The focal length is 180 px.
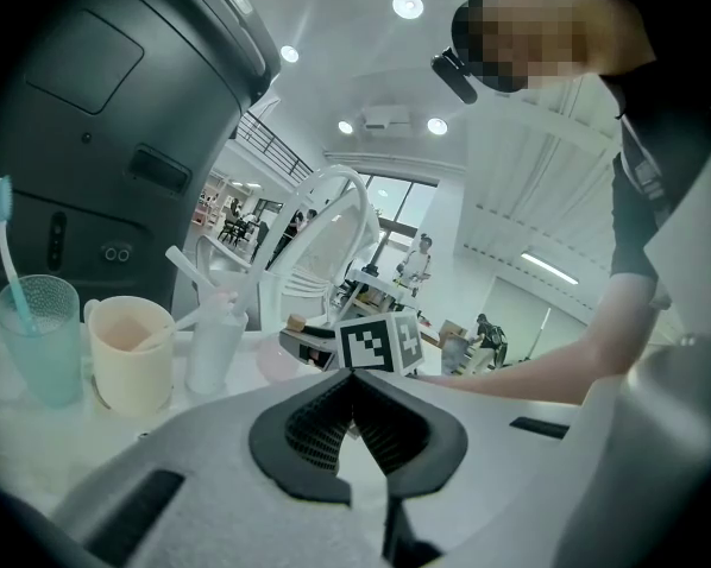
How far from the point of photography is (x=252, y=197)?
496.5 centimetres

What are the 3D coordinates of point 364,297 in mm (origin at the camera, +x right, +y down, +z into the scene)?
(100, 154, 2000)

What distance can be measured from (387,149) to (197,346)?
6449mm

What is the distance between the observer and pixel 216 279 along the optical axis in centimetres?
50.0

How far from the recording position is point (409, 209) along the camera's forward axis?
518.3 cm

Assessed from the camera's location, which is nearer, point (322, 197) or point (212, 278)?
point (212, 278)

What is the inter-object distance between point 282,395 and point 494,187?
9.895ft

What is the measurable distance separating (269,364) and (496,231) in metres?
4.001

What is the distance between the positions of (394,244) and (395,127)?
3.423m

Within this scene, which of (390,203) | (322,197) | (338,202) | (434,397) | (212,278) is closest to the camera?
(434,397)

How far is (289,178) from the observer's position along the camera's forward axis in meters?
5.166

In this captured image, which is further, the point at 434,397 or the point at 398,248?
the point at 398,248

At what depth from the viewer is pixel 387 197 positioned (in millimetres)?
5531

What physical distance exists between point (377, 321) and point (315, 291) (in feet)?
1.910

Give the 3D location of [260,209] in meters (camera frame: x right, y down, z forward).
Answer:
(-3.088, -2.445, 5.190)

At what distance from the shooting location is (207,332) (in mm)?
151

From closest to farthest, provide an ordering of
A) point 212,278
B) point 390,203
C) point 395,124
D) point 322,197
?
point 212,278
point 395,124
point 390,203
point 322,197

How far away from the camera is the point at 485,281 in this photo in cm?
395.3

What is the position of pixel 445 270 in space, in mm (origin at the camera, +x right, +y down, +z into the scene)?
(2309, -348, 4344)

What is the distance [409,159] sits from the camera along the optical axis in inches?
181.75

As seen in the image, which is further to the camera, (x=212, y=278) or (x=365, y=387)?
(x=212, y=278)

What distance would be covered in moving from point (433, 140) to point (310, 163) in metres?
4.096

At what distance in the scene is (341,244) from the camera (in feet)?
2.104
